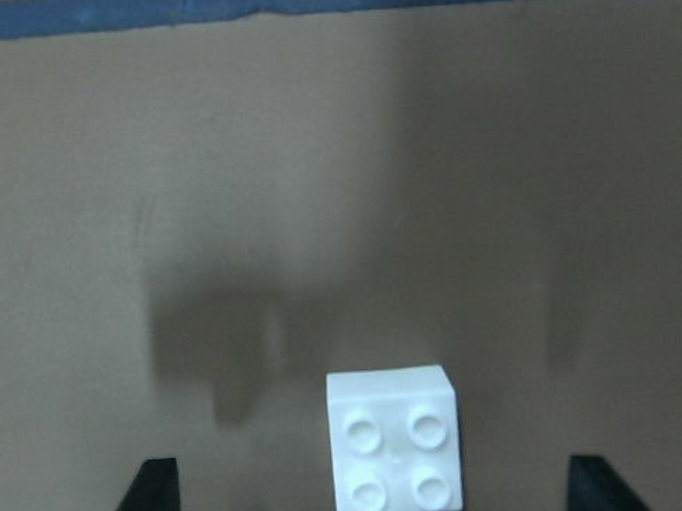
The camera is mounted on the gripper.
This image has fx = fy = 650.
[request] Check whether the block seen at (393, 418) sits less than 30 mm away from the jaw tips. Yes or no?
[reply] Yes.
